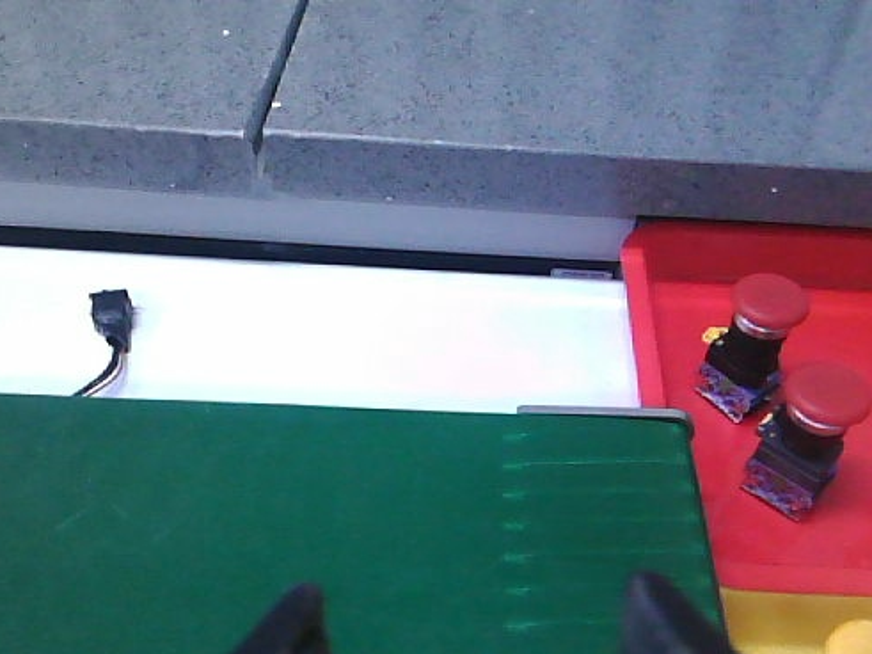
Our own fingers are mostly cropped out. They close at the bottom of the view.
Along the approach vector, what's the offset from the TCP to the green conveyor belt?
=> Still 19.9 centimetres.
Is the green conveyor belt right of the gripper or left of it?
=> Left, that's it.
